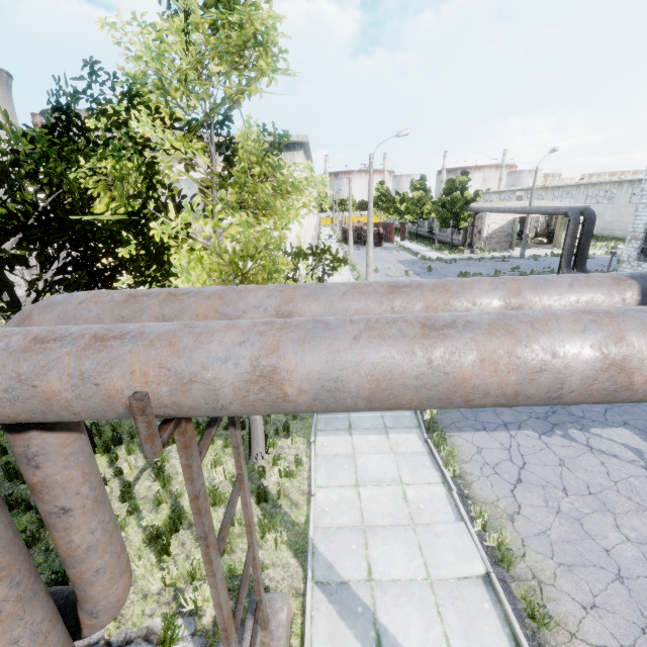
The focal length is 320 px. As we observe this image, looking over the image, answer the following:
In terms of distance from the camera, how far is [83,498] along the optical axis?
3.46m

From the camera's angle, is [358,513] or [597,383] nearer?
[597,383]

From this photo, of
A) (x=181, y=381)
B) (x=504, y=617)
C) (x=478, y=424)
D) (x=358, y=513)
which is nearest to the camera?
(x=181, y=381)

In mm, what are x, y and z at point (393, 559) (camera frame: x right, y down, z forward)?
(1267, 4258, 5836)

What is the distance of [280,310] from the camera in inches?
104

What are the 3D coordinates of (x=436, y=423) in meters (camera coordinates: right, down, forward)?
(3.09, 2.73, 8.87)

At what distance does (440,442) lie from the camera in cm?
828

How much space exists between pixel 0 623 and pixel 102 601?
1.57m

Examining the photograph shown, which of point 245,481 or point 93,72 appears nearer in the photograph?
point 245,481

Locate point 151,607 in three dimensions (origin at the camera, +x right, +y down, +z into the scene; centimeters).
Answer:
(-280, 461, 526)

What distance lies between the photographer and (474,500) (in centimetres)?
692

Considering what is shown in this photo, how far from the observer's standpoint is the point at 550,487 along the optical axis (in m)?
7.16

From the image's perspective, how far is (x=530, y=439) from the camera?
8.63 meters

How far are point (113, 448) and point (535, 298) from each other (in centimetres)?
1036

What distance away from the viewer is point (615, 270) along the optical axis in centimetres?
2700

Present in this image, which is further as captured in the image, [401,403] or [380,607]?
[380,607]

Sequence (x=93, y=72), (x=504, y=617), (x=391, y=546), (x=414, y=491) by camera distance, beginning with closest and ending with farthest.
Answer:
1. (x=93, y=72)
2. (x=504, y=617)
3. (x=391, y=546)
4. (x=414, y=491)

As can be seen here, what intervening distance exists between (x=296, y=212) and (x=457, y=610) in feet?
23.0

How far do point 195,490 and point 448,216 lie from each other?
4232cm

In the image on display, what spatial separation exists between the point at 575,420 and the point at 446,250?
111 feet

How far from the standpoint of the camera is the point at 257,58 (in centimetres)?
508

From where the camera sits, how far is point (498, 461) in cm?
794

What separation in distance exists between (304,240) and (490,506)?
19277 mm
